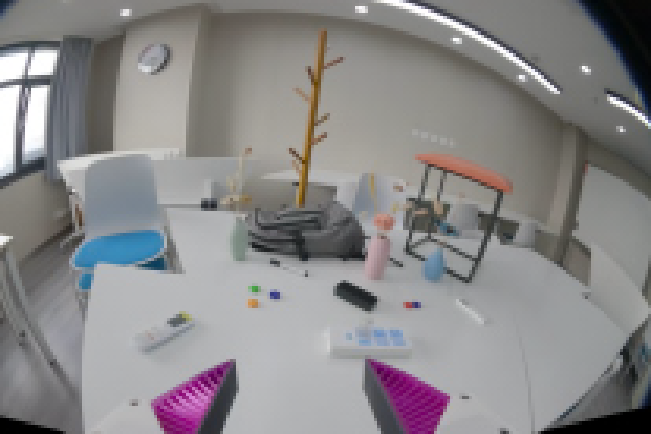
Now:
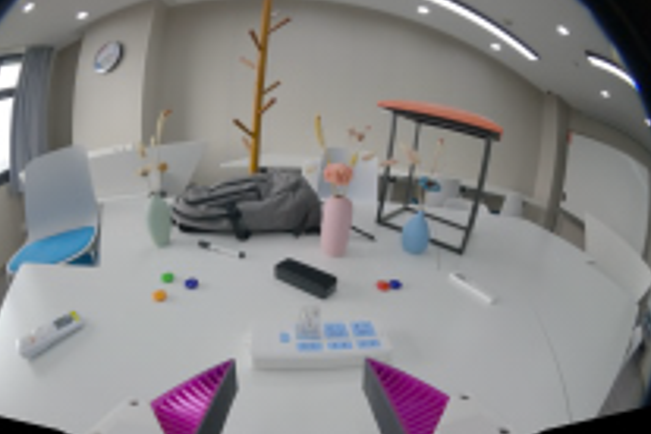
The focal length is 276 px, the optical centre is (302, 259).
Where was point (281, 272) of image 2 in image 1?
[339, 291]
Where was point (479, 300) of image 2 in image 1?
[475, 321]
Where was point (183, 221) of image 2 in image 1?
[256, 241]
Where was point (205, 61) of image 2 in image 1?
[250, 73]
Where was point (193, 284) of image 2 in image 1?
[276, 296]
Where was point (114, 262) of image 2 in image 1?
[201, 271]
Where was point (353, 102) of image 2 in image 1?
[387, 124]
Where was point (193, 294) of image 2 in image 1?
[279, 303]
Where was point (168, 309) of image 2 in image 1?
[262, 314]
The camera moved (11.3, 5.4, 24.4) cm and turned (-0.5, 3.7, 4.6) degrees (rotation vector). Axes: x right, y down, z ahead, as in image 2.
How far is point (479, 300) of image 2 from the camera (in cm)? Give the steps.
Match in image 1: (475, 321)
Lens distortion: too large to triangulate
Depth ≈ 57.5 cm
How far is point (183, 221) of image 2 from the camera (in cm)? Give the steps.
Match in image 1: (256, 241)
Lens distortion: too large to triangulate
Depth ≈ 78.1 cm
